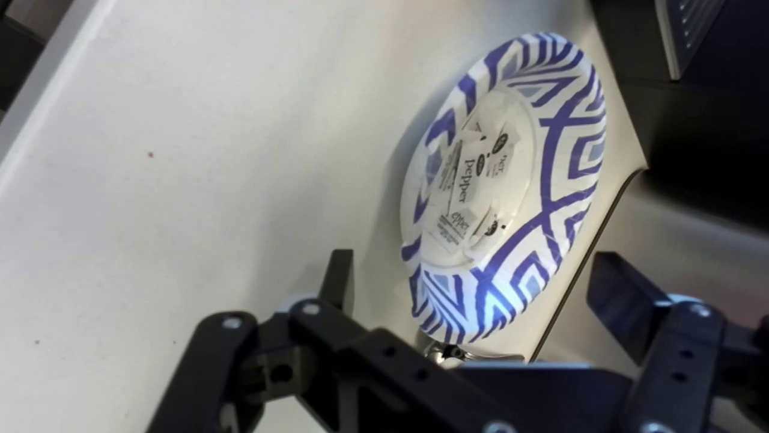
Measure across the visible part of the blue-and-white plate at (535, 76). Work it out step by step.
True size ≈ 13.8 cm
Edges: (417, 321), (582, 52)
Apparent size = √((582 - 417)² + (321 - 52)²) = 316 px
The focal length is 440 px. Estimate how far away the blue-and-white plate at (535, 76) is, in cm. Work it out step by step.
Depth = focal length · true size / apparent size = 440 · 13.8 / 316 = 19.2 cm
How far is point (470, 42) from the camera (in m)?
0.20
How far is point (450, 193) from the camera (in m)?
0.22
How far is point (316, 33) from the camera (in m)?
0.15
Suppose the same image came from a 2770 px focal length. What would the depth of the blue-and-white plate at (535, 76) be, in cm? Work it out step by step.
Depth = focal length · true size / apparent size = 2770 · 13.8 / 316 = 121.0 cm
